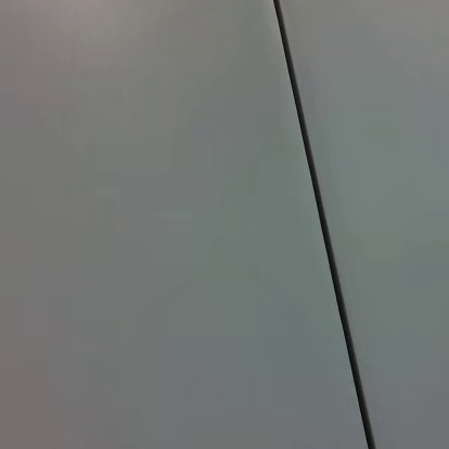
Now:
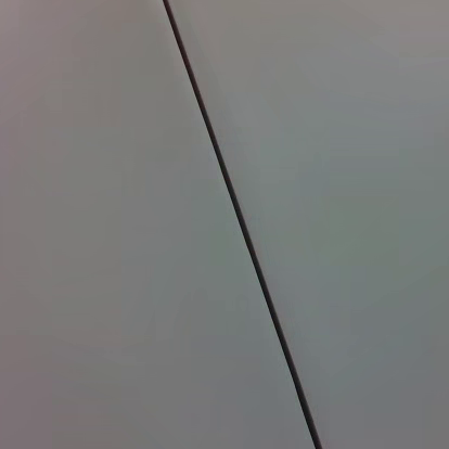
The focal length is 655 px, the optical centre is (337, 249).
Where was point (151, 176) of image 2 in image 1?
[243, 222]
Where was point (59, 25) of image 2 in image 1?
[168, 46]
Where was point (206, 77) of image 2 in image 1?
[319, 117]
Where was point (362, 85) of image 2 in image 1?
out of view
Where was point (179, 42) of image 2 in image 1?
[294, 77]
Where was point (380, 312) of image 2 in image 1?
out of view
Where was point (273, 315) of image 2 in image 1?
[364, 407]
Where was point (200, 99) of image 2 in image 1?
[308, 141]
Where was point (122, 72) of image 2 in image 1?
[227, 103]
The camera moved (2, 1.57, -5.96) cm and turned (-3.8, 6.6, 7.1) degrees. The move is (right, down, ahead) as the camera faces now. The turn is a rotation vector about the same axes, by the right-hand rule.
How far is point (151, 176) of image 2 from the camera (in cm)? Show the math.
Same point in image 1: (243, 222)
Lens distortion: small
Without the rotation = (243, 222) rotated by (3.8, -6.6, -7.1) degrees = (158, 194)
Disparity in y = 194 - 176 = 18 px
Pixels from centre = 194 - 249 = -55 px
Depth = (focal length · move down - pixels from centre · move ahead) / disparity = (655 · 1.57 - (-55) · (-5.96)) / 18 = (1028.35 - 327.8) / 18 = 700.55 / 18 = 38.9 cm
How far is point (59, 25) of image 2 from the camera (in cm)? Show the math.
Same point in image 1: (168, 46)
Lens distortion: small
Without the rotation = (168, 46) rotated by (3.8, -6.6, -7.1) degrees = (51, 17)
Disparity in x = 51 - 59 = -8 px, too small to triangulate
Depth by eye ≈ 41.6 cm
